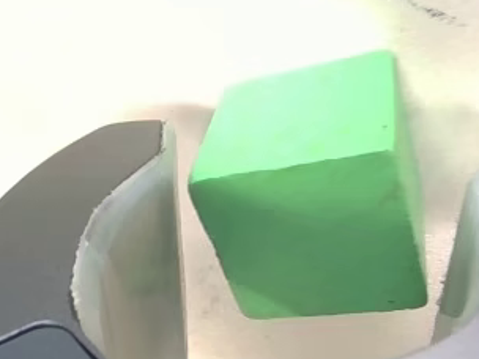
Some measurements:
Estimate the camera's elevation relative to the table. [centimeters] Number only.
13.4
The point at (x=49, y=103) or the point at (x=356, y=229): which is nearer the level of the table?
point at (x=49, y=103)
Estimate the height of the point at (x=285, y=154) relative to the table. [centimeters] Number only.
3.8
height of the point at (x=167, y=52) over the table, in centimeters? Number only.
0.0
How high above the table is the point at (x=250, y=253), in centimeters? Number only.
4.3
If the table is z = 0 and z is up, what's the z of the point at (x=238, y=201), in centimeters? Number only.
4.3
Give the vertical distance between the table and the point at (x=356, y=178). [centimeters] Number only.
4.3
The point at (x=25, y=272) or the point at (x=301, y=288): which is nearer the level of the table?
point at (x=301, y=288)
